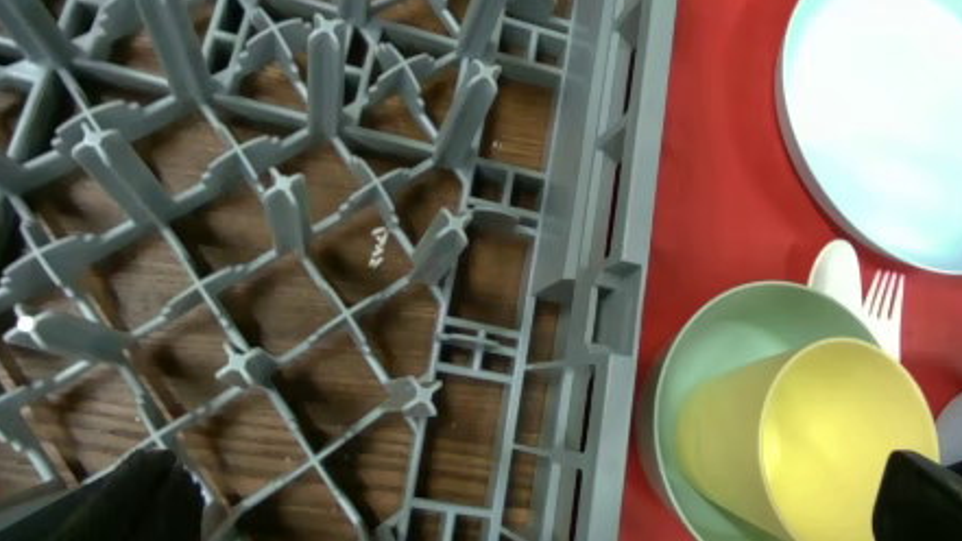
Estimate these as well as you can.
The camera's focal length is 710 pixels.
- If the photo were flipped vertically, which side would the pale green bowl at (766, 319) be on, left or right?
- Right
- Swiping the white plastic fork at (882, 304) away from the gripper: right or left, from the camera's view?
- Right
